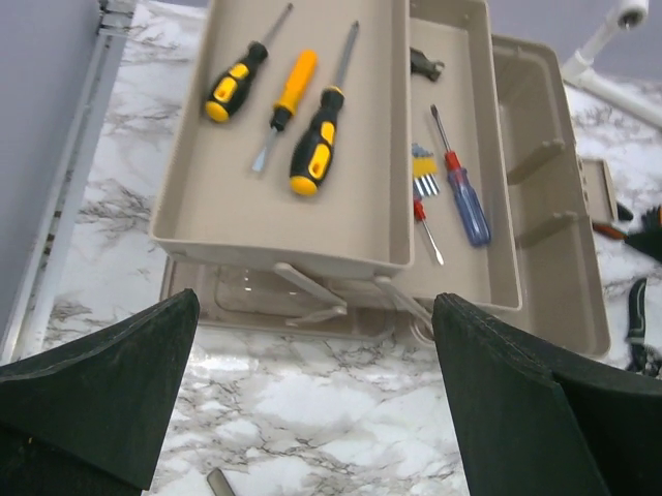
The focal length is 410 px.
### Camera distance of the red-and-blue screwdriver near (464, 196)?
Its depth is about 40.5 centimetres.

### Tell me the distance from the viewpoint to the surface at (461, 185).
I'd estimate 40.9 centimetres.

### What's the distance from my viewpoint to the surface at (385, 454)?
Looks like 43.9 centimetres.

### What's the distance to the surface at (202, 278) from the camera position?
It's roughly 47.1 centimetres from the lens.

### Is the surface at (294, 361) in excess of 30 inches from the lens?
No.

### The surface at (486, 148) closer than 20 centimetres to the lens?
No.

